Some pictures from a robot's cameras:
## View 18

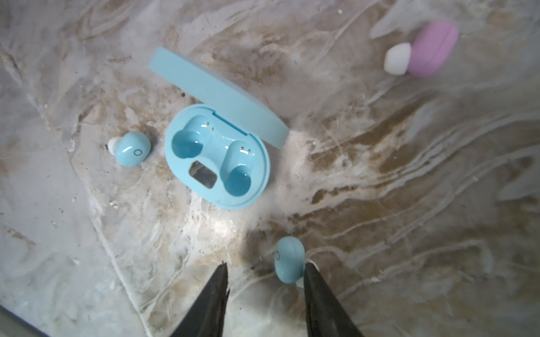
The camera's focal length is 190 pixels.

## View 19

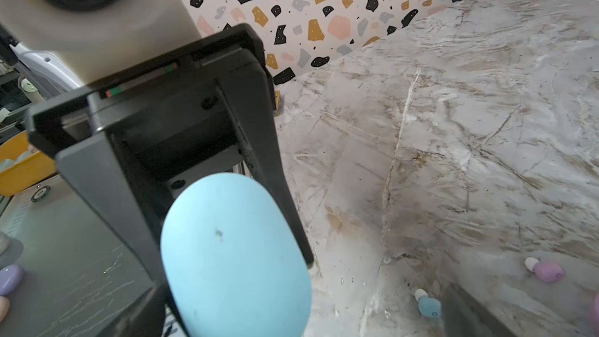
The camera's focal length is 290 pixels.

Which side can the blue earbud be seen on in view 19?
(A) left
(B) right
B

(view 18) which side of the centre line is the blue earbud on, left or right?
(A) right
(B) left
B

